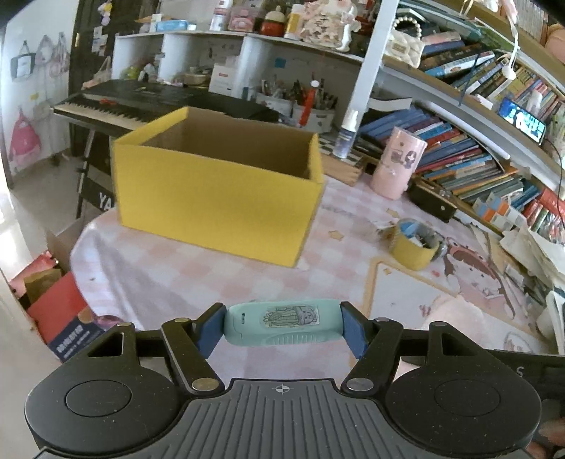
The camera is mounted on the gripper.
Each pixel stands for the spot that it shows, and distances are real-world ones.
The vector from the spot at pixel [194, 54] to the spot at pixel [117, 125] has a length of 62.3 cm.
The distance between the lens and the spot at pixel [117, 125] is 55.6 cm.
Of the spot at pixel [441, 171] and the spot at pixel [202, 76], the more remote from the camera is the spot at pixel [202, 76].
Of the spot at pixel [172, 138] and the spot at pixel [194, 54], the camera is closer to the spot at pixel [172, 138].
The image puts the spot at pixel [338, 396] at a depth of 5.5 cm.
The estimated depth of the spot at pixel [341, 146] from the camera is 54.4 cm.
